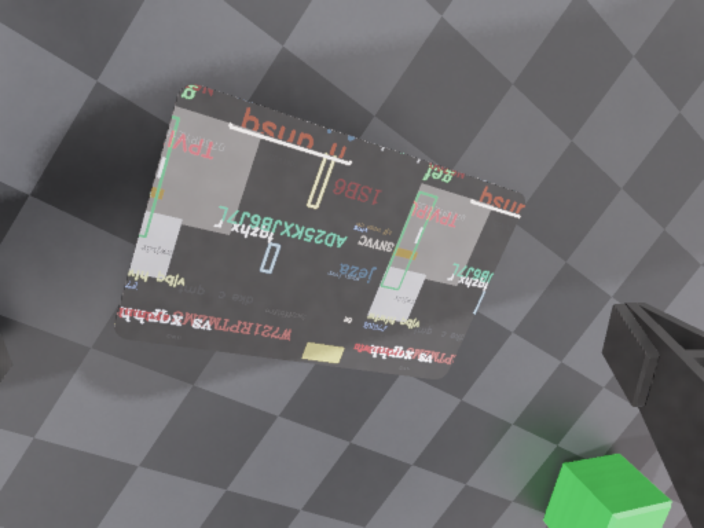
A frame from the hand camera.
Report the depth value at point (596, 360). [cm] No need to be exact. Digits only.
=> 19
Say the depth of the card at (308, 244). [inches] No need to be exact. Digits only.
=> 5
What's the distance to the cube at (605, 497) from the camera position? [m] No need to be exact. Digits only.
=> 0.19
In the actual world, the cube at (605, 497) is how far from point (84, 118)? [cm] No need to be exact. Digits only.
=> 18
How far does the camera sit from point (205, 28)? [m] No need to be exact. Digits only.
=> 0.11
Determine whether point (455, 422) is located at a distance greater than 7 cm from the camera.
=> Yes
